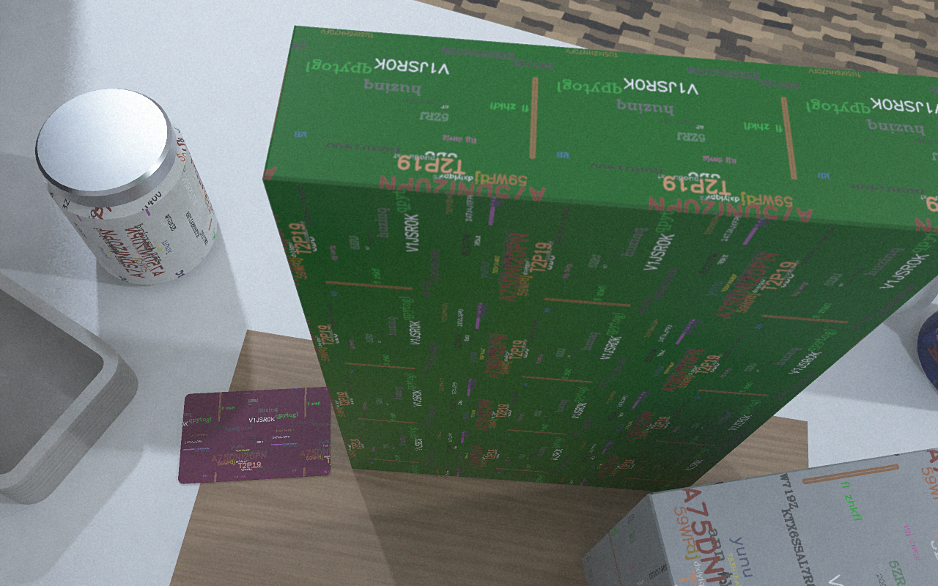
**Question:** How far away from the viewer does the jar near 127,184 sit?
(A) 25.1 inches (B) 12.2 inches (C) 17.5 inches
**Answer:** C

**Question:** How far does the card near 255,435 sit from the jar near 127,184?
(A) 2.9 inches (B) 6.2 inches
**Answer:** B

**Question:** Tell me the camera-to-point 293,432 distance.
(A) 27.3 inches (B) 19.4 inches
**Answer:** B

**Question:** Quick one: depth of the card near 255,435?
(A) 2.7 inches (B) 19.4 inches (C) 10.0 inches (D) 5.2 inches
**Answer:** B

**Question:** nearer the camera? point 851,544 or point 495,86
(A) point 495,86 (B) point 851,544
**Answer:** A

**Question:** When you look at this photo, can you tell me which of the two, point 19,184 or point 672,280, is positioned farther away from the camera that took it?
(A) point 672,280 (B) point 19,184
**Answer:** B

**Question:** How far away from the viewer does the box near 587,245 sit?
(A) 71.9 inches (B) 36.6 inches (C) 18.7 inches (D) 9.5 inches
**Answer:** D

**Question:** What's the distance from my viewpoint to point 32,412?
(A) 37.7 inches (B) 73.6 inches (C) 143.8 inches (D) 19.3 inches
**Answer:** D

